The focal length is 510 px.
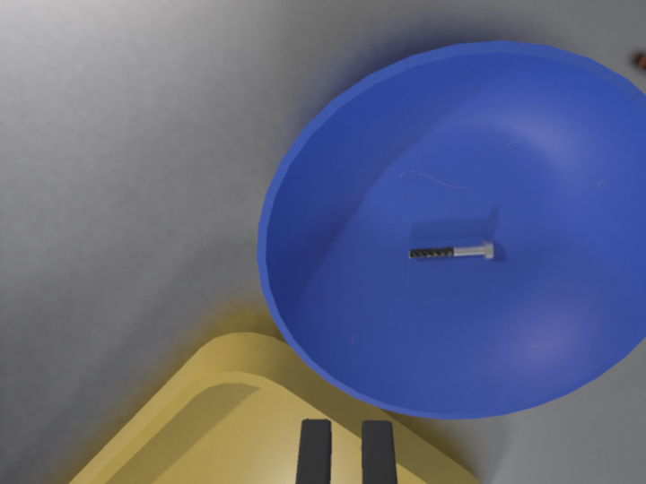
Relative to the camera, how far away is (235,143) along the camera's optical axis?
18.8cm

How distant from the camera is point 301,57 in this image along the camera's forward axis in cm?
17.3

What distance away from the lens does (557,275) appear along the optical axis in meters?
0.20

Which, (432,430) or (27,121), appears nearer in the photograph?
(27,121)

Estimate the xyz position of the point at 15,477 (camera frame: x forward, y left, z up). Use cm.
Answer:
(28.7, 17.4, -13.3)

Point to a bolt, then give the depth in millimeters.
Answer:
[456,251], 193 millimeters

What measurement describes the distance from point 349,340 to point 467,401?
52 mm

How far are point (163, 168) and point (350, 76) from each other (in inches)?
3.09

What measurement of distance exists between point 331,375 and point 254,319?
0.05 metres

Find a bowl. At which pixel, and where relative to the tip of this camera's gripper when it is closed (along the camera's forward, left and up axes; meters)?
[464, 181], offset (0.067, -0.046, 0.066)

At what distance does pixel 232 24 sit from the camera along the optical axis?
0.17m

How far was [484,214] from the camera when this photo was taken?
191 mm

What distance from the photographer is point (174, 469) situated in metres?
0.27

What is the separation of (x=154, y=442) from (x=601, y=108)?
0.25 m

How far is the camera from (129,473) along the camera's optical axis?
0.28 meters

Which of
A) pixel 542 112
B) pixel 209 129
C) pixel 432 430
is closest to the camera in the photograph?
pixel 542 112

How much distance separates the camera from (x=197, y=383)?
0.690 ft

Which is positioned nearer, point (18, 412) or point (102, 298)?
point (102, 298)

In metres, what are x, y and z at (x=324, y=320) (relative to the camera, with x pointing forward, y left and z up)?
(0.199, -0.001, -0.031)
